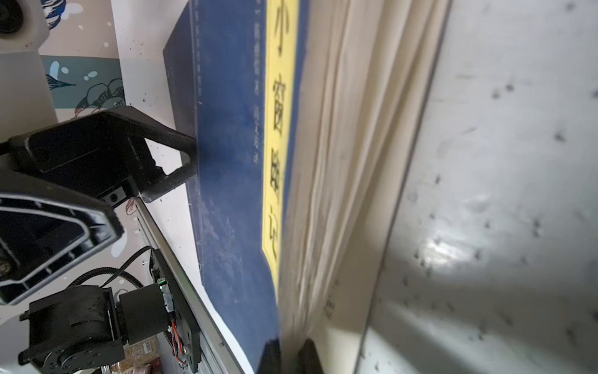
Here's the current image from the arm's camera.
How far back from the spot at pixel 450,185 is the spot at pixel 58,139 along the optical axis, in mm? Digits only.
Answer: 88
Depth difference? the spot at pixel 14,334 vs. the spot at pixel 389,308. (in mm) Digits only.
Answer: 192
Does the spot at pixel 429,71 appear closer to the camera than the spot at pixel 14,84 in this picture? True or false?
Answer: True
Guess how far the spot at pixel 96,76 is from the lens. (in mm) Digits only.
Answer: 530
